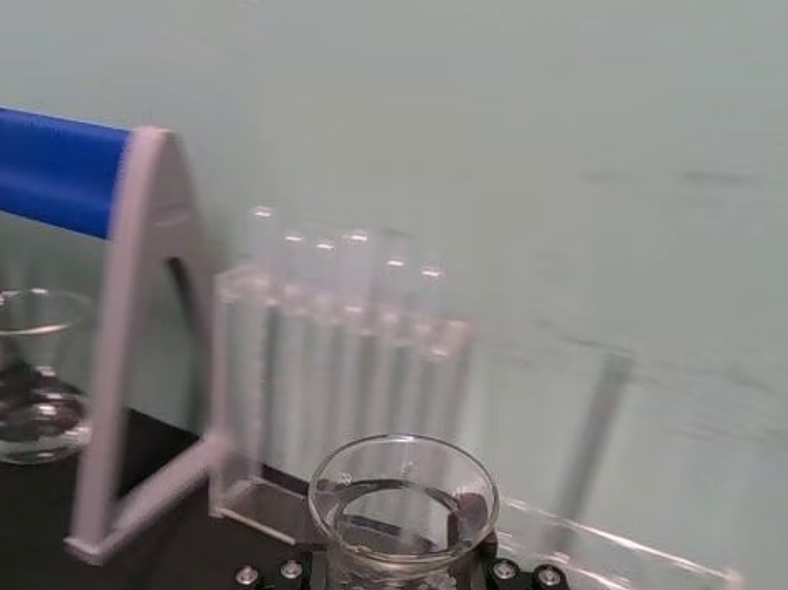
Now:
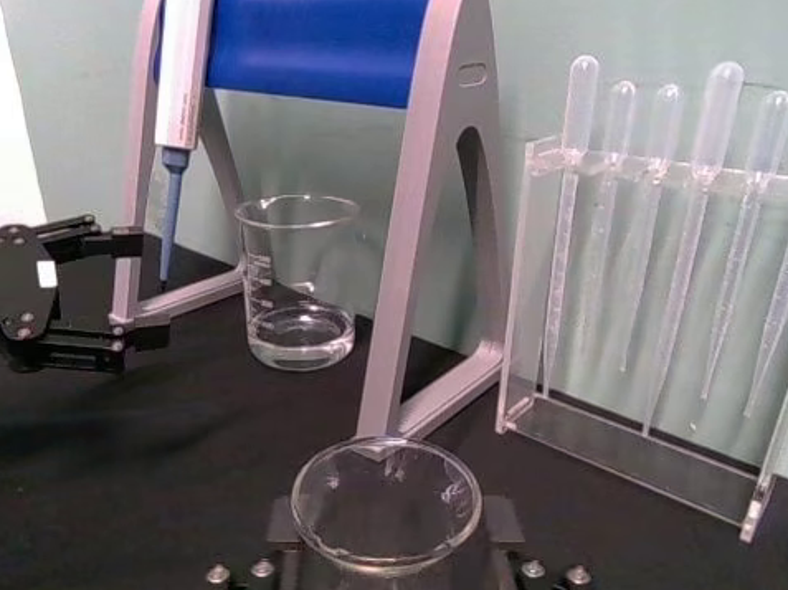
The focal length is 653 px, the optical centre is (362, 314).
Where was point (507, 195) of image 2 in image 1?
hidden
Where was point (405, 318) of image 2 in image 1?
[114, 427]
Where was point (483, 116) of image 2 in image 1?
[185, 248]
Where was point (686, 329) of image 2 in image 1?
[367, 421]
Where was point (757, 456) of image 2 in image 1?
[424, 522]
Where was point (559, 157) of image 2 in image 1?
[249, 286]
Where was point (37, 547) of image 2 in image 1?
out of view
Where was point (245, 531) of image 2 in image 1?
out of view
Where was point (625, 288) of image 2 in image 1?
[321, 385]
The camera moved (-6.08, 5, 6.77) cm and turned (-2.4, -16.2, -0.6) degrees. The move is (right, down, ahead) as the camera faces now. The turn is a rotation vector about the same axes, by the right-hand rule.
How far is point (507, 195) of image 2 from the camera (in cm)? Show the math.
Match in image 1: hidden, so can't triangulate
Depth ≈ 45.2 cm
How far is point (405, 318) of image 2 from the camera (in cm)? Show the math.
Match in image 1: (114, 427)
Lens distortion: small
Corrected for the turn = (114, 427) rotated by (2.4, 16.2, 0.6) degrees = (309, 391)
Shift in x = 309 - 405 = -96 px
Pixels from centre = 309 - 362 = -53 px
Depth = (focal length × move right - pixels from centre × move ahead) / shift = (653 × (-6.08) - (-53) × 6.77) / (-96) = (-3970.24 - (-358.81)) / (-96) = -3611.43 / (-96) = 37.6 cm
